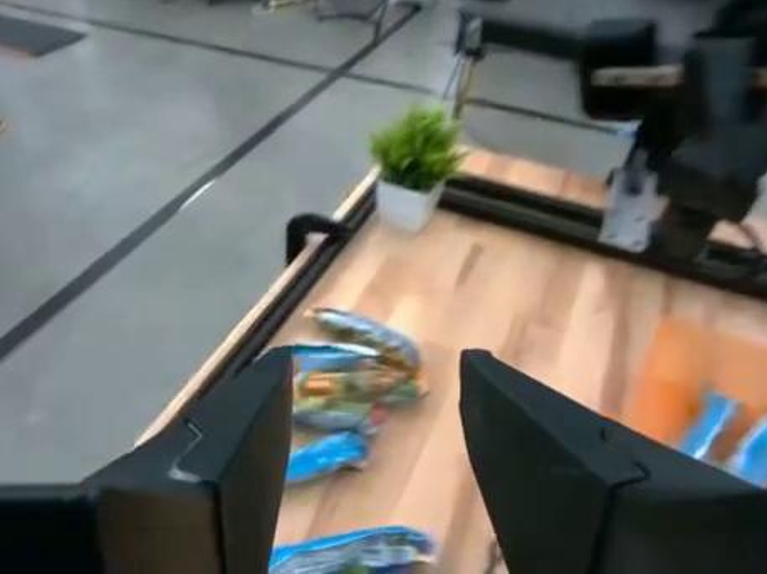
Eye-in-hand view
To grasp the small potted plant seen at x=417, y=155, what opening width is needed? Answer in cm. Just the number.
10

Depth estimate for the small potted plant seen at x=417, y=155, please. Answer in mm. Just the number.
624

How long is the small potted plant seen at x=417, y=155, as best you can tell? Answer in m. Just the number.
0.14

